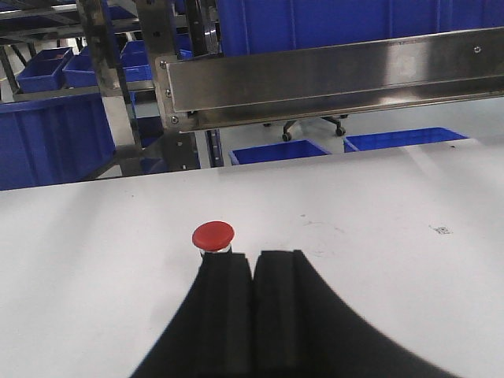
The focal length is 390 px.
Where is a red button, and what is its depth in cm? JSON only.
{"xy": [213, 235], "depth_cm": 35.2}
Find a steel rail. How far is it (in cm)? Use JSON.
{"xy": [331, 75], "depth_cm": 55.4}
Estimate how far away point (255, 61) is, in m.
0.547
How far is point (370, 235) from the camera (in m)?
0.429
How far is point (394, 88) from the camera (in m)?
0.570
